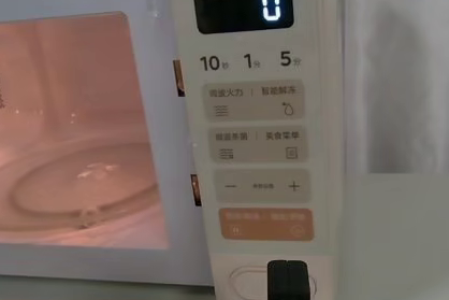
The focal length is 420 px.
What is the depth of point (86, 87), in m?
0.585
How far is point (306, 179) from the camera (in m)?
0.246
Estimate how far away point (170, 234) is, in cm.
28.2
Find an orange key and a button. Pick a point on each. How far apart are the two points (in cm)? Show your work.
Orange key: pixel (268, 223), depth ≈ 26.0 cm
Button: pixel (251, 282), depth ≈ 27.7 cm
Difference in the image plane ≈ 4.4 cm
Depth difference = 27.7 − 26.0 = 1.7 cm
Distance = √(difference in the image plane² + depth difference²) = √(4.4² + 1.7²) = 4.7 cm
